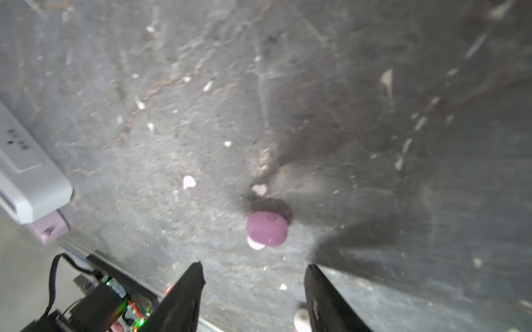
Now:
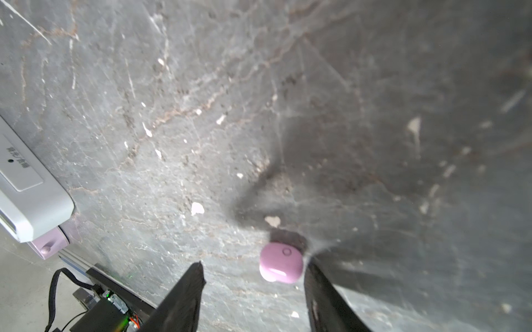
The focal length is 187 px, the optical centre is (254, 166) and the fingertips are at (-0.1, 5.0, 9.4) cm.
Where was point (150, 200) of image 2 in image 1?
[145, 176]
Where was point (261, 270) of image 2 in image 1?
[249, 241]
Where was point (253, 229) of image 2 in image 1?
[241, 199]
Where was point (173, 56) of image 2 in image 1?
[161, 22]
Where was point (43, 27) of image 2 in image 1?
[38, 1]
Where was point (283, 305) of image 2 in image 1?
[272, 278]
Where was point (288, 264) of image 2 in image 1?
[274, 232]
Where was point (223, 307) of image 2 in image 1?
[216, 285]
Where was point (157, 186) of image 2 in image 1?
[150, 162]
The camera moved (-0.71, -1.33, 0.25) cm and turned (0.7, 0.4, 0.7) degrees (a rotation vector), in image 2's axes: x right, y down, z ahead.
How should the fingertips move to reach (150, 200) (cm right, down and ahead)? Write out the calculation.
In image 1: (145, 176)
Lens distortion: small, but non-square pixels can throw off triangulation
Estimated depth ≈ 14.0 cm
Right of the camera ≈ -7.8 cm
Down from the camera ≈ 2.3 cm
From the fingertips = (right, down, depth) − fingertips = (-7.8, 2.3, 14.0) − (-0.1, 5.0, 9.4) = (-7.7, -2.7, 4.6) cm
Would closing now pinch that exact spot? no
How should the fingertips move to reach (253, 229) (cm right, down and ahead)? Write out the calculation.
In image 1: (241, 199)
Lens distortion: small
Corrected for the turn = (241, 199) rotated by (-0.7, -0.4, -0.7) degrees = (240, 202)
Shift in y = 202 − 229 = -27 px
Pixels from centre = 202 − 166 = 36 px
Depth = (focal length × move down − pixels from centre × move ahead) / shift = (187 × (-1.33) − 36 × 0.25) / (-27) = (-248.71 − 9) / (-27) = -257.71 / (-27) = 9.5 cm
Right of the camera ≈ -0.1 cm
Down from the camera ≈ 3.0 cm
From the fingertips = (right, down, depth) − fingertips = (-0.1, 3.0, 9.5) − (-0.1, 5.0, 9.4) = (0.0, -2.0, 0.1) cm
Would closing now pinch that exact spot? maybe
